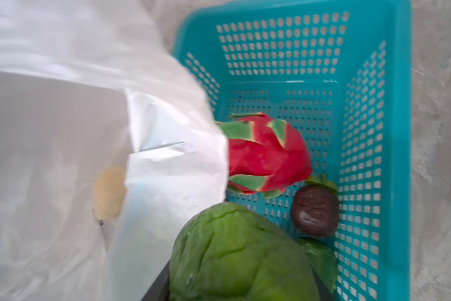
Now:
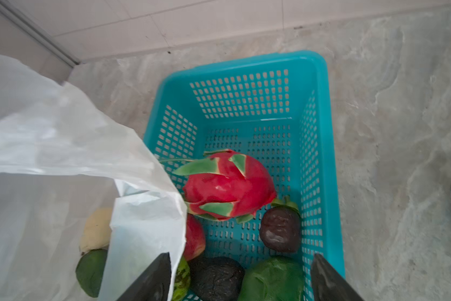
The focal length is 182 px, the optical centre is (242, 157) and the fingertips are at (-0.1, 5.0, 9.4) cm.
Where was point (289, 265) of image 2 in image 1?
[324, 252]
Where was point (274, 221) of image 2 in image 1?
[310, 201]
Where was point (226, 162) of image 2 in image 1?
[263, 127]
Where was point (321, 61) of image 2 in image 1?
[404, 1]
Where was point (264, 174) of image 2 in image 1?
[302, 146]
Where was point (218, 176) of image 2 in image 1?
[251, 144]
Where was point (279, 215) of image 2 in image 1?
[317, 196]
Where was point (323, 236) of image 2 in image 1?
[382, 228]
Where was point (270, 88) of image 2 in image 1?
[318, 38]
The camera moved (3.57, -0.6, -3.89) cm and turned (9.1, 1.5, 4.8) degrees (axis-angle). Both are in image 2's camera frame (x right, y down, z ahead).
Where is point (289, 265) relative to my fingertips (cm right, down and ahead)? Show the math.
Match in image 1: (324, 252)
Lens distortion: small
With the camera's turn undone = (324, 252) rotated by (-9.1, -1.5, -4.8) degrees = (336, 283)
Disparity in x = 336 - 289 = 47 px
Pixels from centre = 336 - 242 = 94 px
Depth = (focal length × move right - pixels from centre × move ahead) / disparity = (182 × 3.57 - 94 × (-3.89)) / 47 = (649.74 - (-365.66)) / 47 = 1015.4 / 47 = 21.6 cm
Right of the camera ≈ 5.7 cm
Down from the camera ≈ 11.9 cm
From the fingertips = (right, down, depth) - fingertips = (5.7, 11.9, 21.6) - (-0.1, 5.0, 9.4) = (5.8, 6.9, 12.2) cm
Is that point where the fingertips would close? no
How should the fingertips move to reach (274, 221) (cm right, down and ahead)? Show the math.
Match in image 1: (310, 201)
Lens distortion: small
With the camera's turn undone = (310, 201) rotated by (-9.1, -1.5, -4.8) degrees = (313, 226)
Disparity in x = 313 - 274 = 39 px
Pixels from centre = 313 - 242 = 71 px
Depth = (focal length × move right - pixels from centre × move ahead) / disparity = (182 × 3.57 - 71 × (-3.89)) / 39 = (649.74 - (-276.19)) / 39 = 925.93 / 39 = 23.7 cm
Right of the camera ≈ 4.2 cm
Down from the camera ≈ 7.7 cm
From the fingertips = (right, down, depth) - fingertips = (4.2, 7.7, 23.7) - (-0.1, 5.0, 9.4) = (4.3, 2.7, 14.3) cm
Is that point where the fingertips would close? no
